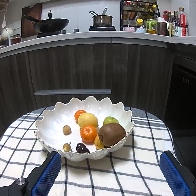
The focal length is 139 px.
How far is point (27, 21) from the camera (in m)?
1.087
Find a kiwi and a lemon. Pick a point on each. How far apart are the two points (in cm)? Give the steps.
Kiwi: at (112, 134), depth ≈ 30.2 cm
Lemon: at (87, 119), depth ≈ 40.5 cm
Gap in the image plane ≈ 7.6 cm
Depth gap = 40.5 - 30.2 = 10.3 cm
Straight-line distance = sqrt(gap in the image plane^2 + depth gap^2) = sqrt(7.6^2 + 10.3^2) = 12.8 cm
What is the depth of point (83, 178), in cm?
28.9
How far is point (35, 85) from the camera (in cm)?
92.1
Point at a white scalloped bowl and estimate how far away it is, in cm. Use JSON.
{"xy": [54, 121], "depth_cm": 43.7}
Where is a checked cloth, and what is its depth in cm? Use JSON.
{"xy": [108, 188], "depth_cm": 26.4}
